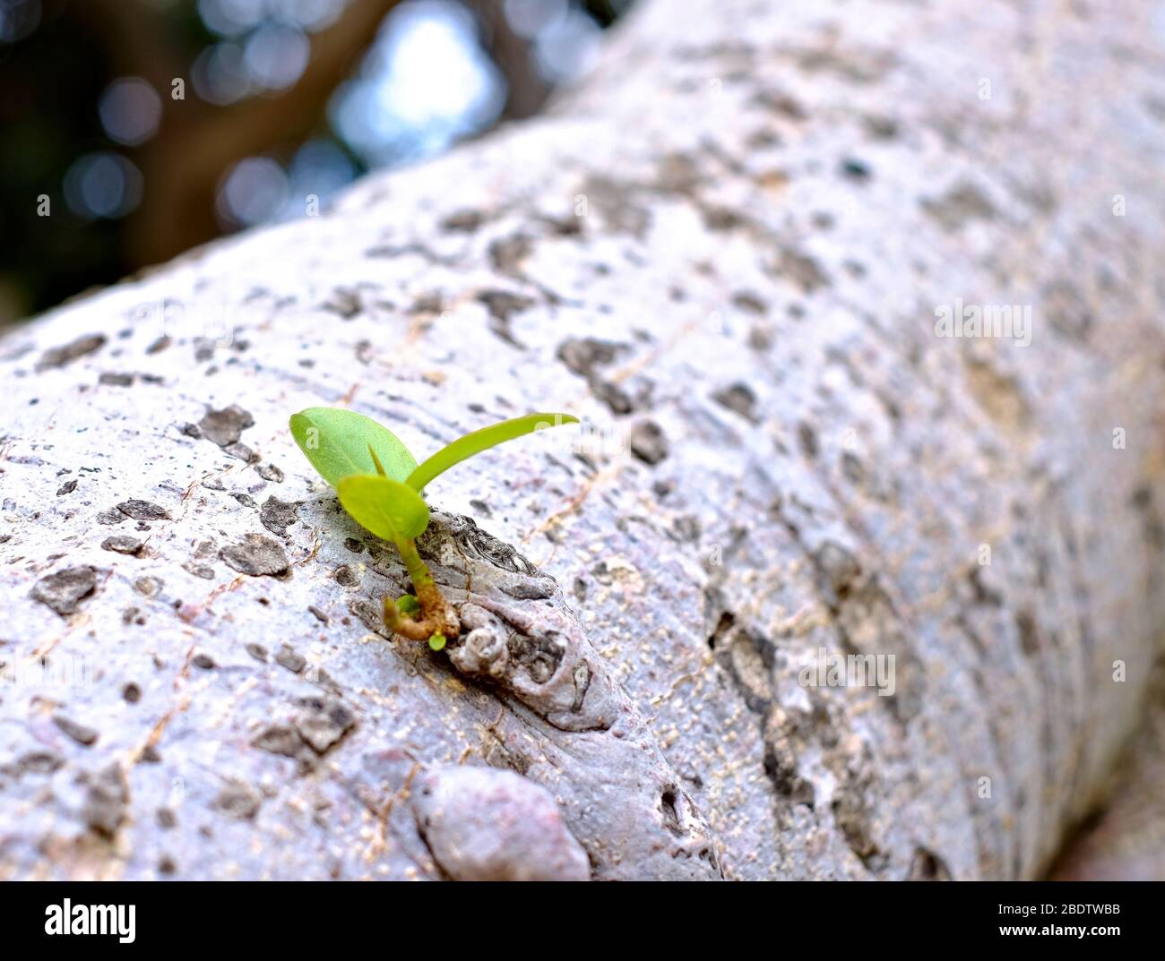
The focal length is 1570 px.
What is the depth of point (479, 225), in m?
0.32
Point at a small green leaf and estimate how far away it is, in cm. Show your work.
Location: (482, 444)
Edge pixels: (406, 479), (569, 414)
Size in pixels = √((569 − 406)² + (479 − 414)²) = 175 px
True size ≈ 2.5 cm
Depth = focal length × true size / size in pixels = 1570 × 2.5 / 175 = 22.4 cm
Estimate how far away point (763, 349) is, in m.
0.30
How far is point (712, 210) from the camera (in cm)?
33.3
